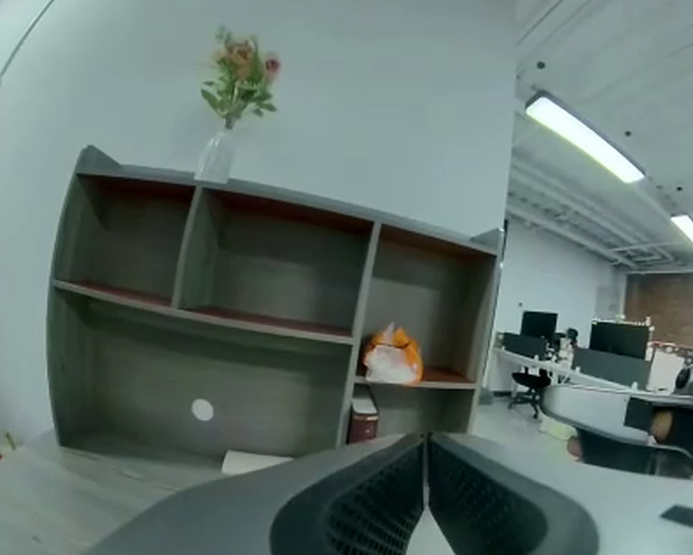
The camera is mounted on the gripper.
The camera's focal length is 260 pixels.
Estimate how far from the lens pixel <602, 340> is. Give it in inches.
66.6
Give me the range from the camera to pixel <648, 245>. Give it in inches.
97.5
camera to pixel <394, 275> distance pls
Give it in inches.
23.4
